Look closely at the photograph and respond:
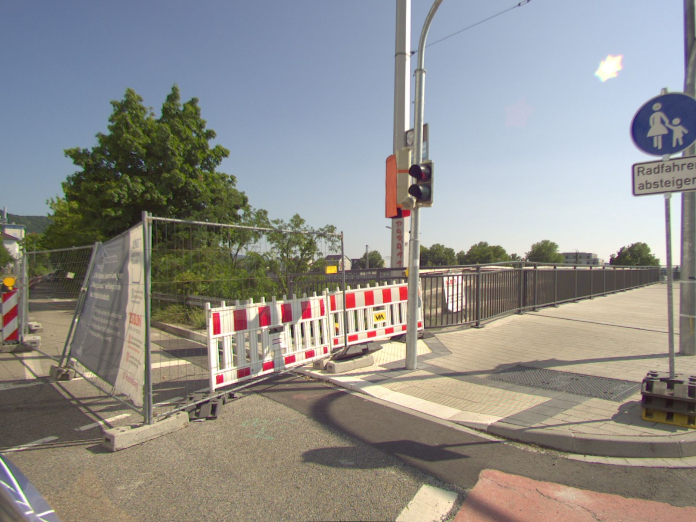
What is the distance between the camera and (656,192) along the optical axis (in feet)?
13.7

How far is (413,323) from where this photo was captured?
6079 millimetres

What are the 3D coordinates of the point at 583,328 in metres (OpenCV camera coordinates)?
(4.92, 1.37, 9.01)

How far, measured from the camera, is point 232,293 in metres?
13.8

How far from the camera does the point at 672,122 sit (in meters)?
4.08

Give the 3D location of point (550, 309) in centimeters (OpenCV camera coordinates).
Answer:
(608, 140, 1292)

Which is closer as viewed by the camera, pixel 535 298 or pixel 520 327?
pixel 520 327

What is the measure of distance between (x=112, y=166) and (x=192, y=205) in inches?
177

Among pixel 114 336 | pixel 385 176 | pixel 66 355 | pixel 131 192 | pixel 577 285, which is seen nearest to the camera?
pixel 385 176

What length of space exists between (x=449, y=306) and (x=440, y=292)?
1.70 meters

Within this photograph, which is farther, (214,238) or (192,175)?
(192,175)

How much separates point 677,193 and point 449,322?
480cm

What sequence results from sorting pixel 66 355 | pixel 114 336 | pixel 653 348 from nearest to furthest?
pixel 653 348
pixel 66 355
pixel 114 336

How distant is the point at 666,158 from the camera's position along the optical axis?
14.2 ft

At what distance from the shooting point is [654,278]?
3109 cm

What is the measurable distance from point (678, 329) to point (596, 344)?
309 cm

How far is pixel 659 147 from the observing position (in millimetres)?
4126

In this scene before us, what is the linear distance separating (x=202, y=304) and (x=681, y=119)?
197 inches

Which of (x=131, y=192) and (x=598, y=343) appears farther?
(x=131, y=192)

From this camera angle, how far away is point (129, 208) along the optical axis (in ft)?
69.5

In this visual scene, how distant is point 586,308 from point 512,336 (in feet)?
22.2

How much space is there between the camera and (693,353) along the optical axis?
6557 mm

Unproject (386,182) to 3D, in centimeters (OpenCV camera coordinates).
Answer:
(57, -115, 652)
